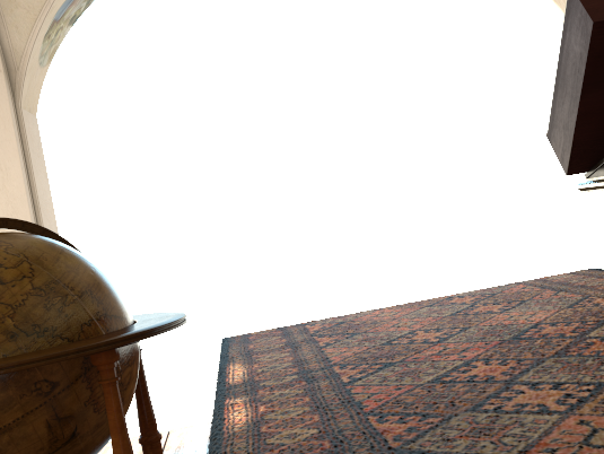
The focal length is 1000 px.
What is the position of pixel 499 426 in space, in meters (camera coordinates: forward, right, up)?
(5.05, 1.01, -1.02)

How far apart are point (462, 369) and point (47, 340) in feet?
13.7

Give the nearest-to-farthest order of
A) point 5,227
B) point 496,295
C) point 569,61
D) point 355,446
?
point 5,227 → point 569,61 → point 355,446 → point 496,295

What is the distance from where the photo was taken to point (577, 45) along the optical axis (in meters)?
3.93

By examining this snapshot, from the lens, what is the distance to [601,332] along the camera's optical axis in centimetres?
734

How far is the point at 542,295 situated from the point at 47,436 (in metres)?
7.83

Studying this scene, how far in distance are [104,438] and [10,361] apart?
0.61m

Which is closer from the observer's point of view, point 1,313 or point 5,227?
point 1,313

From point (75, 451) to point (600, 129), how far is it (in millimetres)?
2445

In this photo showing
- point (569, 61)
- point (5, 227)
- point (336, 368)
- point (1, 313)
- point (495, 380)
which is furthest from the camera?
point (336, 368)

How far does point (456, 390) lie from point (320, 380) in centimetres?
161

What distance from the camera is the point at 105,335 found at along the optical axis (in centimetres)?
326

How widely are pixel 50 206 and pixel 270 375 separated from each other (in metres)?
12.6

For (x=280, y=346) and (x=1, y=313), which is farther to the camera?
(x=280, y=346)

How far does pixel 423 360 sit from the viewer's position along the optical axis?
7.54 meters

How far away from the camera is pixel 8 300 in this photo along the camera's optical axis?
321 cm

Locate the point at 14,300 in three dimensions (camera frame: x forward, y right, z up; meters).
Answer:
(3.22, -0.91, -0.23)

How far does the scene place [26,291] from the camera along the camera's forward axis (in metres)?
3.25

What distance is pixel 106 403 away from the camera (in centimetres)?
320

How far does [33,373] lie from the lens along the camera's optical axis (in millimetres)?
3171

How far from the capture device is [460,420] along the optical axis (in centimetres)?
534

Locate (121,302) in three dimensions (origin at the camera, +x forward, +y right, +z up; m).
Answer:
(3.55, -0.63, -0.26)
